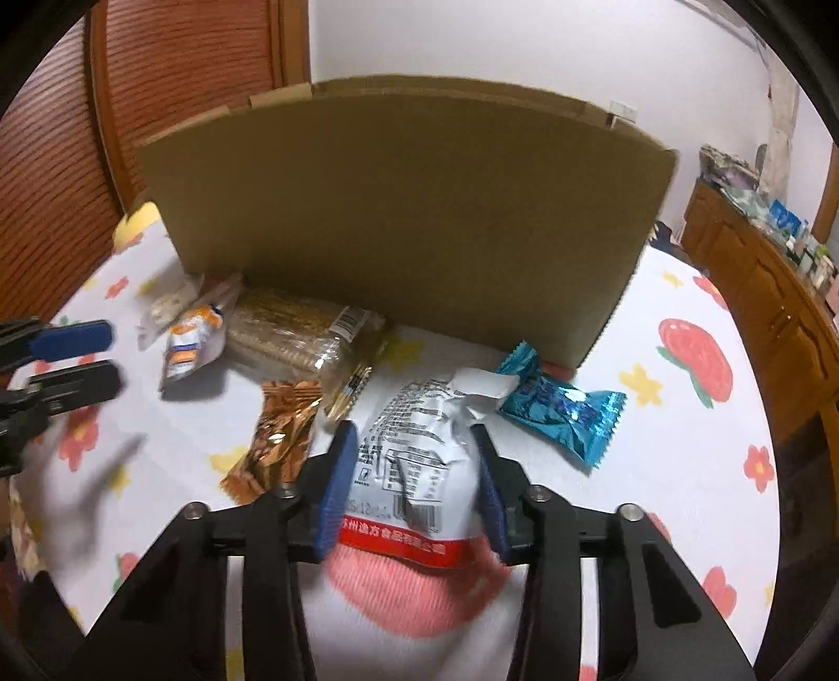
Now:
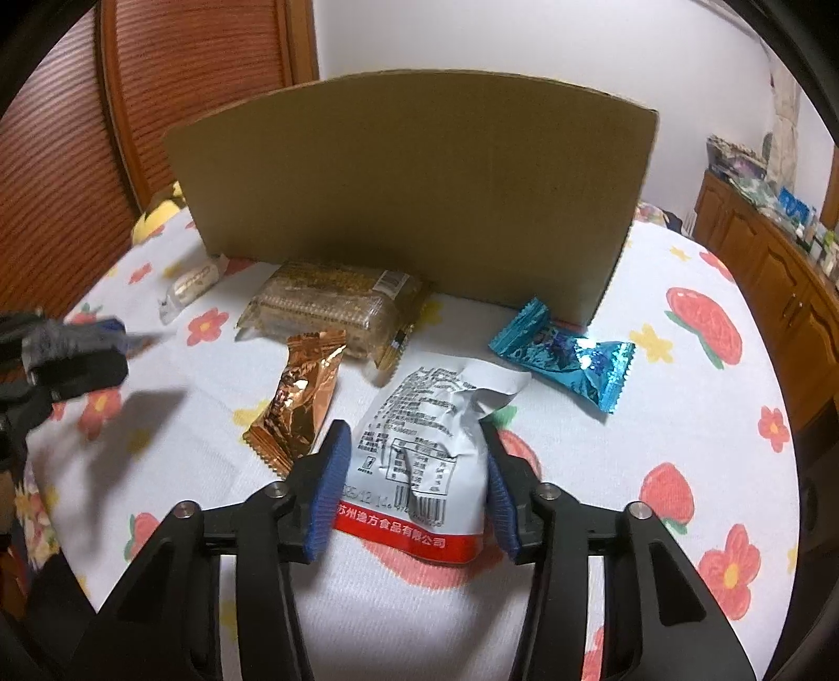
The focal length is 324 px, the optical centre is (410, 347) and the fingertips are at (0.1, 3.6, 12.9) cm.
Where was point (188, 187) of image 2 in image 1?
[164, 203]
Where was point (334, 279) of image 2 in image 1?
[292, 314]
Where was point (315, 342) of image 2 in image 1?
[290, 391]
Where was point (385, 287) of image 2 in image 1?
[342, 328]
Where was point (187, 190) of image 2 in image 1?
[162, 207]
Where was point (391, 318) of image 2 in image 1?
[346, 362]
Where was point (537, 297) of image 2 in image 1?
[526, 340]
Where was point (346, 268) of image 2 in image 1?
[305, 301]
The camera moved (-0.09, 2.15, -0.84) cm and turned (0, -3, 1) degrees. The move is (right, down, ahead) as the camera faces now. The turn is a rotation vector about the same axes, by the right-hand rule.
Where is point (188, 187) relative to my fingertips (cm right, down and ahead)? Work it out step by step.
Match in image 1: (164, 203)
Lens distortion: too large to triangulate
Depth by eye ≈ 18.2 cm
Right of the camera ≈ -17.1 cm
Down from the camera ≈ -12.2 cm
Offset = (right, down, depth) − fingertips = (-17.1, -12.2, 18.2) − (0.1, 3.6, 12.9) = (-17.2, -15.8, 5.3) cm
Between the fingers? no
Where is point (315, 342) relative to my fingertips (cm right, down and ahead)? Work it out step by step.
Match in image 1: (290, 391)
Lens distortion: small
With the camera's turn undone = (290, 391) rotated by (0, 3, -1) degrees = (310, 392)
Shift in y = 392 − 342 = 50 px
Pixels from centre = 392 − 347 = 45 px
Depth = (focal length × move down − pixels from centre × move ahead) / shift = (324 × 2.15 − 45 × (-0.84)) / 50 = (696.6 − (-37.8)) / 50 = 734.4 / 50 = 14.7 cm
Right of the camera = (x − centre x) × depth / focal length = (315 − 410) × 14.7 / 324 = -4.3 cm
Down from the camera = (y − centre y) × depth / focal length = (342 − 347) × 14.7 / 324 = -0.2 cm
Offset = (right, down, depth) − fingertips = (-4.3, -0.2, 14.7) − (0.1, 3.6, 12.9) = (-4.4, -3.8, 1.8) cm
Between the fingers? no
